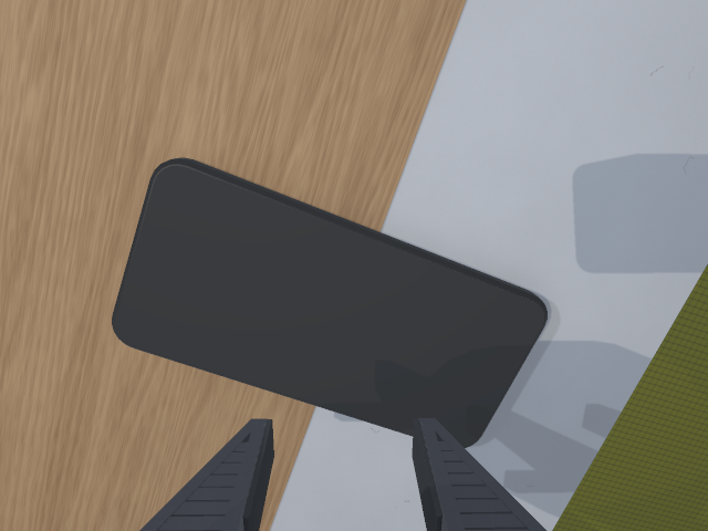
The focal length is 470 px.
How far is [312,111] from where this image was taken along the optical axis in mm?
157

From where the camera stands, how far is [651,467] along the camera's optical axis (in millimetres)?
1212

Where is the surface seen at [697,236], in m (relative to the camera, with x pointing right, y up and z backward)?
(0.131, 0.011, -0.178)

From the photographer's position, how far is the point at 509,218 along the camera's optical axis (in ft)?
0.565

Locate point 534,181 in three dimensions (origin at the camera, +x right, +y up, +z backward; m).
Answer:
(0.065, 0.030, -0.168)

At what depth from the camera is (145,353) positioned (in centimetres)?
18.1

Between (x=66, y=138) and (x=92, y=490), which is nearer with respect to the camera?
(x=66, y=138)

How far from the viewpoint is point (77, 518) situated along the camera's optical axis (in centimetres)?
20.4

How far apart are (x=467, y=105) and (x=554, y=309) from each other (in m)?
0.087

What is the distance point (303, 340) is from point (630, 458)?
1343 mm

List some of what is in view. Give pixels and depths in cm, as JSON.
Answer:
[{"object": "phone", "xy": [319, 305], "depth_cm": 17.0}]

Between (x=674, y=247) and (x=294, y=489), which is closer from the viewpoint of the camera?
(x=674, y=247)

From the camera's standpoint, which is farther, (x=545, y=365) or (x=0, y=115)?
(x=545, y=365)

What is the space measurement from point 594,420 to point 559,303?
60 millimetres

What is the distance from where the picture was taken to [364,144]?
0.527ft

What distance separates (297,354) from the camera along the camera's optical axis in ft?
0.575

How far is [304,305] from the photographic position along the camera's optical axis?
16.9 cm

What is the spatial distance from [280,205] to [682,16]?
14.7 centimetres
